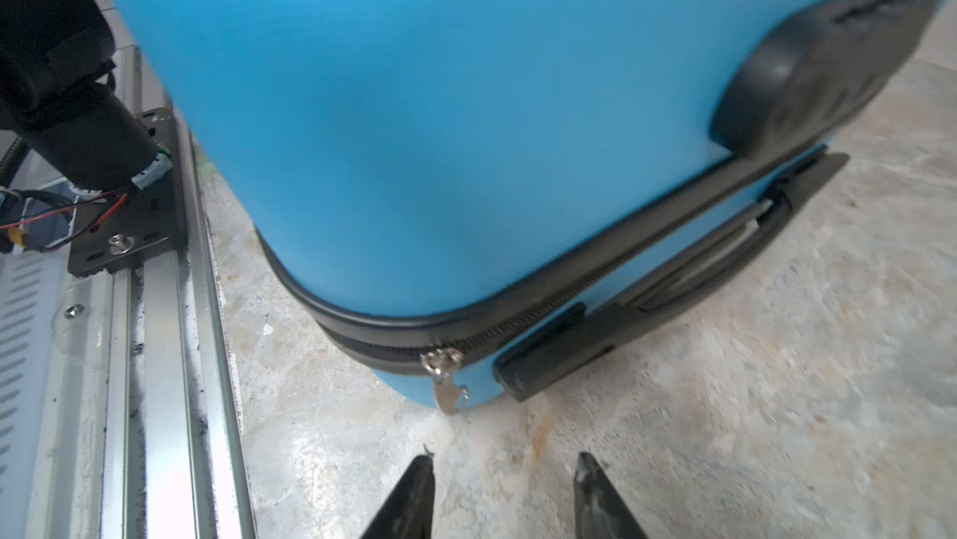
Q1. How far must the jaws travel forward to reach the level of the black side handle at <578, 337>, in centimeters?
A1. about 5.2 cm

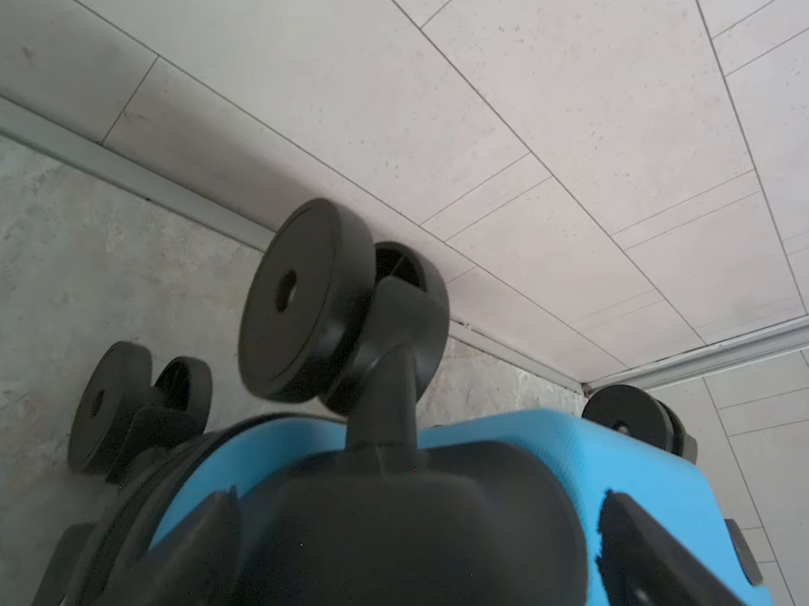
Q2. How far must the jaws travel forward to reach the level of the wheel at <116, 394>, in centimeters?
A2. about 8.9 cm

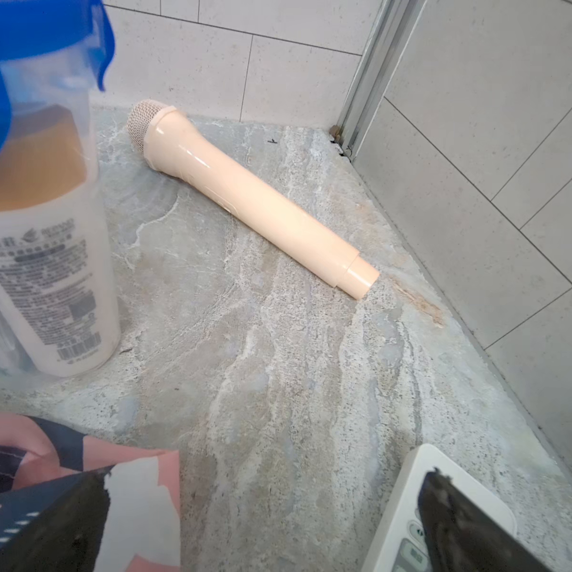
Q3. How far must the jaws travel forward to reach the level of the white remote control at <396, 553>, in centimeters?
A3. about 1.8 cm

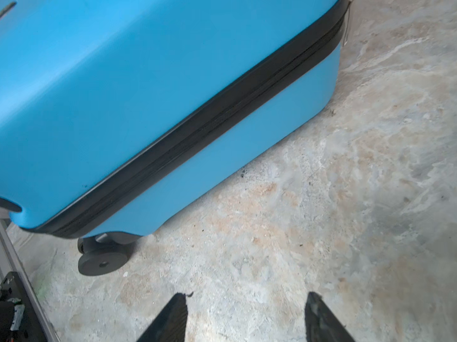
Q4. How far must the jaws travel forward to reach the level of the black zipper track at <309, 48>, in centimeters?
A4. about 13.5 cm

